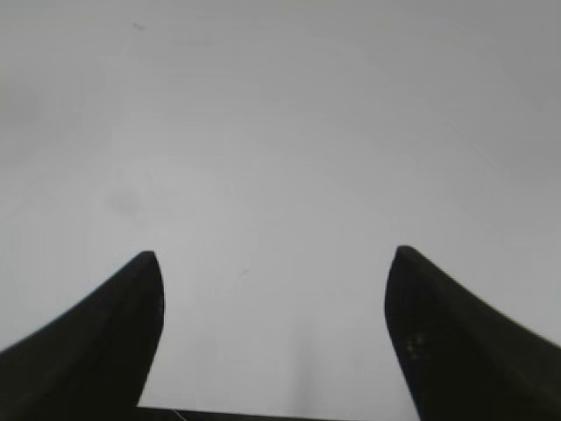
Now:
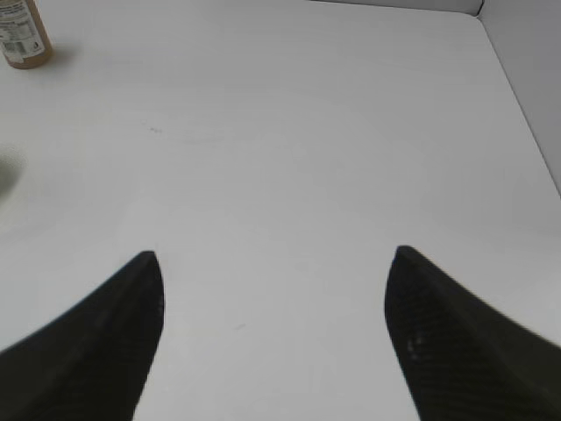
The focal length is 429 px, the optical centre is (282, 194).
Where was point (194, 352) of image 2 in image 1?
[194, 298]
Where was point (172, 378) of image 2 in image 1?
[172, 325]
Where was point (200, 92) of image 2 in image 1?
out of view
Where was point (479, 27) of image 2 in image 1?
out of view
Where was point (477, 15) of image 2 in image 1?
out of view
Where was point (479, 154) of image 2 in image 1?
[532, 56]
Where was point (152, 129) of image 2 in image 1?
[131, 21]
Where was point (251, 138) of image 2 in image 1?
[253, 33]
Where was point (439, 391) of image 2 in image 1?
on the gripper
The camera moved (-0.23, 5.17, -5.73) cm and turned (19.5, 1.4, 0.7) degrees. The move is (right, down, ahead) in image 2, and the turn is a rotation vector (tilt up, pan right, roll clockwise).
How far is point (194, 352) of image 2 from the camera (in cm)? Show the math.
In image 1: (194, 298)
Lens distortion: small
Without the rotation = (194, 298) rotated by (-19.5, -1.4, -0.7) degrees = (170, 477)
Disparity in y = 477 - 352 = 125 px
Pixels from centre = 477 - 194 = 283 px
Depth = (focal length * move down - pixels from centre * move ahead) / disparity = (429 * 5.17 - 283 * (-5.73)) / 125 = (2217.93 - (-1621.59)) / 125 = 3839.52 / 125 = 30.7 cm
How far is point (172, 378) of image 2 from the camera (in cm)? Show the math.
In image 1: (172, 325)
Lens distortion: small
Without the rotation = (172, 325) rotated by (-19.5, -1.4, -0.7) degrees = (141, 515)
Disparity in y = 515 - 378 = 137 px
Pixels from centre = 515 - 194 = 321 px
Depth = (focal length * move down - pixels from centre * move ahead) / disparity = (429 * 5.17 - 321 * (-5.73)) / 137 = (2217.93 - (-1839.33)) / 137 = 4057.26 / 137 = 29.6 cm
